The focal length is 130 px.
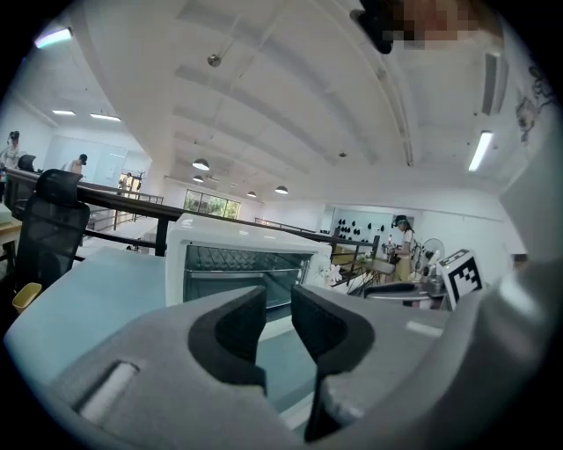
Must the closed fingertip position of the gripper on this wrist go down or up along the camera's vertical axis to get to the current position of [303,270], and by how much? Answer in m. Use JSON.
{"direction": "down", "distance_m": 0.094}

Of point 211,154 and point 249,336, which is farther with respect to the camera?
point 211,154

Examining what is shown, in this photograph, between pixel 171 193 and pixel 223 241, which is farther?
pixel 171 193

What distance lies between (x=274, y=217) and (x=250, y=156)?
2.917 meters

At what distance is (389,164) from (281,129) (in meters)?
3.591

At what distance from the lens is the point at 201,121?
2.899 m

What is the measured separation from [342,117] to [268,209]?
4.876m

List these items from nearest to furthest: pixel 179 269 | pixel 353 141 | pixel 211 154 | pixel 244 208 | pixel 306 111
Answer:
pixel 179 269 < pixel 306 111 < pixel 353 141 < pixel 211 154 < pixel 244 208

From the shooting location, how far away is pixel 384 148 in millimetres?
2872

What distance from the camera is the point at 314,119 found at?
272.6 cm

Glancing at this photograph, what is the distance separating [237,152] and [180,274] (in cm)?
531.3

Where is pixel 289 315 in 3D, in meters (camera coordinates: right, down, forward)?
(0.028, 0.294, 0.363)

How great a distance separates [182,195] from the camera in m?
5.128

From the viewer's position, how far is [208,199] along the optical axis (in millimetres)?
5663

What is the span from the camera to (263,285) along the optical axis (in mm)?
452

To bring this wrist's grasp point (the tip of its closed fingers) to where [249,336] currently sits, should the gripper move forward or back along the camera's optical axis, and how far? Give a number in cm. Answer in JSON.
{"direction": "back", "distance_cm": 3.2}

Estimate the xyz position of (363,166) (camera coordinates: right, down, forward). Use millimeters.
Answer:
(2889, -1941, 4003)

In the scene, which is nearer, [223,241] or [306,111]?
[223,241]

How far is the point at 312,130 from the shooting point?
313.1cm

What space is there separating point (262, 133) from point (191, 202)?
169.53 inches

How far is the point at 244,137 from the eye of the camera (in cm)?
372.6

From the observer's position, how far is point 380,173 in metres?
3.616

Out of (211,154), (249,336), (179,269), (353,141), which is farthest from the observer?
(211,154)

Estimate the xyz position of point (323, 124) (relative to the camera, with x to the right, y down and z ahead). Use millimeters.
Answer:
(1069, -2473, 2828)

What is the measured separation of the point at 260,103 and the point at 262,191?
4325mm

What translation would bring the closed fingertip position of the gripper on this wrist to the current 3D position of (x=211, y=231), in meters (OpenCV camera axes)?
(-0.122, -0.037, 0.094)

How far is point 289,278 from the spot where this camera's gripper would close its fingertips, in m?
0.339
